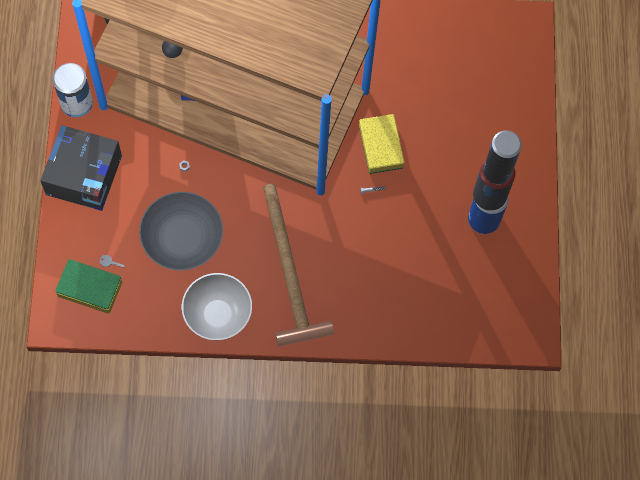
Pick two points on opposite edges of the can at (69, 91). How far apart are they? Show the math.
Real size ≈ 6.5 cm
Opposite edges: (57, 95), (88, 85)
Size in the image = √((88 − 57)² + (95 − 85)²) = 33 px
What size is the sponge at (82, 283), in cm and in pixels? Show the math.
Real size ≈ 11.4 cm
Opposite edges: (61, 276), (116, 295)
Size in the image = √((116 − 61)² + (295 − 276)²) = 58 px
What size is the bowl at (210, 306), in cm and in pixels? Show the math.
Real size ≈ 13.3 cm
Opposite edges: (182, 306), (251, 306)
Size in the image = 251 − 182 = 69 px
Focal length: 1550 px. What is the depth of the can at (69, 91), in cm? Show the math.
Distance = focal length × real size / size in the image = 1550 × 6.5 / 33 = 305.3 cm
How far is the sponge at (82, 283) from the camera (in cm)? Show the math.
Distance = focal length × real size / size in the image = 1550 × 11.4 / 58 = 304.7 cm
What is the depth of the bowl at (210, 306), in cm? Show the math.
Distance = focal length × real size / size in the image = 1550 × 13.3 / 69 = 298.8 cm
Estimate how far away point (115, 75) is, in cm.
319.1
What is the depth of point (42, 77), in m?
3.94
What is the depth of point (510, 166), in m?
2.79
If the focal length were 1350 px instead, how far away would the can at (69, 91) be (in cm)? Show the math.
Distance = focal length × real size / size in the image = 1350 × 6.5 / 33 = 265.9 cm
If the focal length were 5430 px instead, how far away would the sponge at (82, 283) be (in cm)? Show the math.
Distance = focal length × real size / size in the image = 5430 × 11.4 / 58 = 1067.3 cm
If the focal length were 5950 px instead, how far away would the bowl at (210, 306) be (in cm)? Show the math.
Distance = focal length × real size / size in the image = 5950 × 13.3 / 69 = 1146.9 cm
